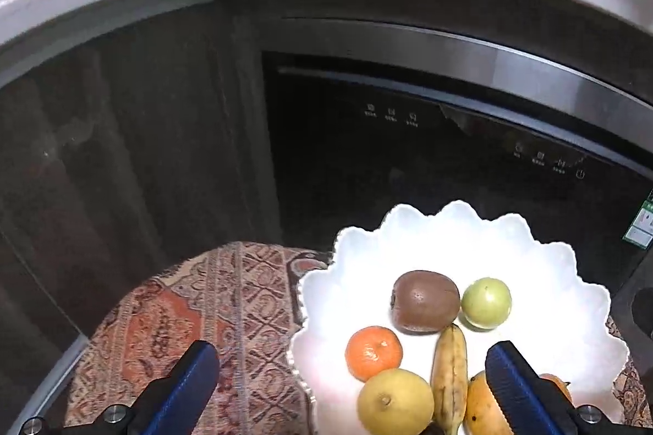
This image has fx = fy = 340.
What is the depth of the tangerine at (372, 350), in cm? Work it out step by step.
True size: about 4.4 cm
Endpoints: (346, 363), (398, 339)
Apparent size = sqrt((398 - 346)^2 + (363 - 339)^2) = 57 px
Distance from the camera = focal length * true size / apparent size = 340 * 4.4 / 57 = 26.2 cm
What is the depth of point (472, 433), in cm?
21.8
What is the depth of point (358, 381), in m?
0.257
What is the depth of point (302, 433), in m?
0.242
